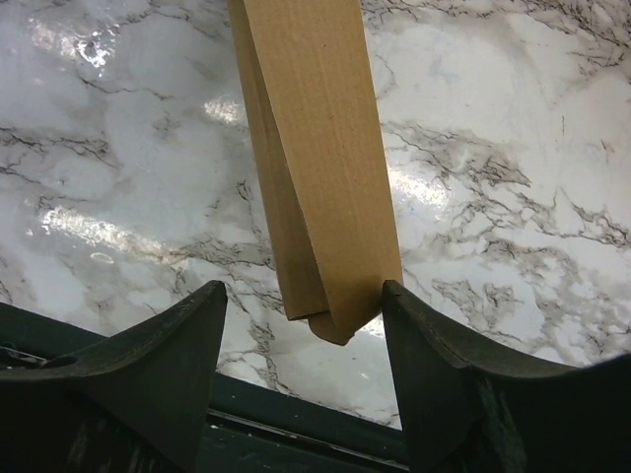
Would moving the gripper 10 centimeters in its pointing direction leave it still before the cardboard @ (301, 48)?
nope

